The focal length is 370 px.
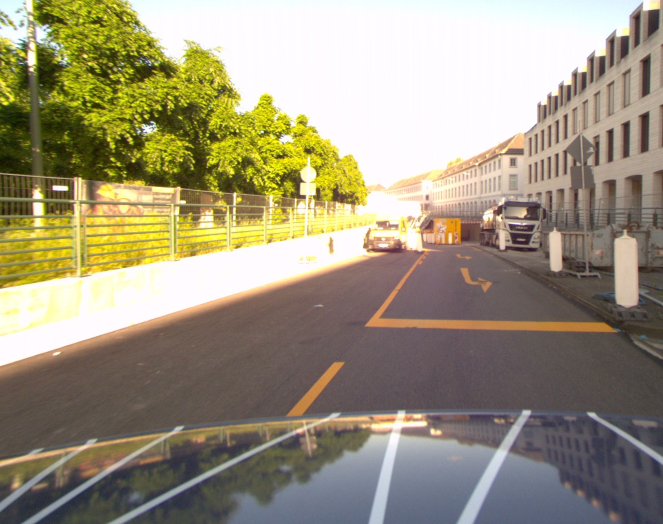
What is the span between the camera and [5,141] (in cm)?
1563

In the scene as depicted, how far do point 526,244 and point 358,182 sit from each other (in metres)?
37.6

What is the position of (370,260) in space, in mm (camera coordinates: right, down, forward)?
(2019, -80, 17998)

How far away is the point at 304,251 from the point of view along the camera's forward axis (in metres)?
15.0

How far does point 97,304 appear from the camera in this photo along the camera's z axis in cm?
703

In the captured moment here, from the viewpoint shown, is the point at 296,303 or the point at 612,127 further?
the point at 612,127

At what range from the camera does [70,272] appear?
669 centimetres

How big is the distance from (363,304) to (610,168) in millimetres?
28257

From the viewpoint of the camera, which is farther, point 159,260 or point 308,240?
point 308,240

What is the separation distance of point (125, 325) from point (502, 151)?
63633 millimetres

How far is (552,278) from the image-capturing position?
8809 millimetres

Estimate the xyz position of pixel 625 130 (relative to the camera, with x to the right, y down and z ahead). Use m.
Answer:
(21.59, -9.52, 22.82)

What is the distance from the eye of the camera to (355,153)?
5537 centimetres

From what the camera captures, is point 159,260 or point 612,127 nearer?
point 159,260

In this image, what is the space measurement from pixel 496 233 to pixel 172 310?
21298mm

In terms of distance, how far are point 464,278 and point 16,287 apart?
9.60 metres

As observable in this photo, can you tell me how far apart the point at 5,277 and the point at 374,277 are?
329 inches

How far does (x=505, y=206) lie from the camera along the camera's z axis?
21.2 metres

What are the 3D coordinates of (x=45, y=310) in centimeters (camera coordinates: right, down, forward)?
(-394, 64, 627)

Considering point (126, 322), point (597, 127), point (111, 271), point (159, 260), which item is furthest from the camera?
point (597, 127)

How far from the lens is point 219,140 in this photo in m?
23.1

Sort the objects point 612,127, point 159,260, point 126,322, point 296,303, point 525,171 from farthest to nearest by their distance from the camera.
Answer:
point 525,171 > point 612,127 > point 159,260 > point 296,303 > point 126,322

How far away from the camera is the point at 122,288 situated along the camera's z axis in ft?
24.4
